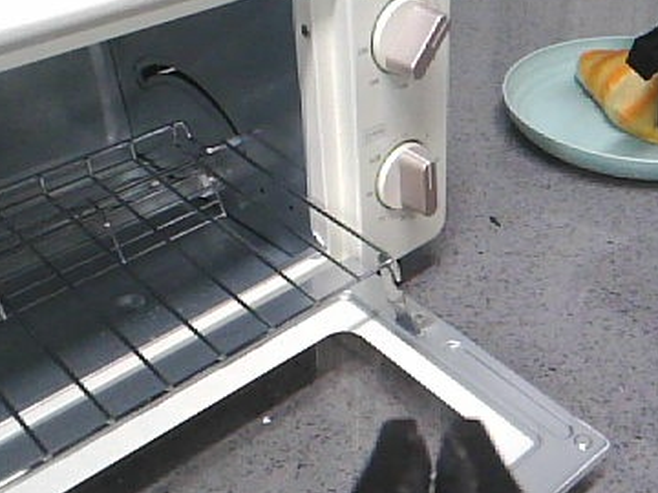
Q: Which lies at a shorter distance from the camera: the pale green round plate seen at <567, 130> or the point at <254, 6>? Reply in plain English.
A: Should be the point at <254, 6>.
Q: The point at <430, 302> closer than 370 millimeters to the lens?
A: No
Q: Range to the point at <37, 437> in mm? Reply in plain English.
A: Its depth is about 365 millimeters.
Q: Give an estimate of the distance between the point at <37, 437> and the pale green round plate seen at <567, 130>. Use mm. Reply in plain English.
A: Roughly 402 millimeters in a straight line.
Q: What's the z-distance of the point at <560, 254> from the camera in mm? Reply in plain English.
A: The camera is 505 millimeters from the point at <560, 254>.
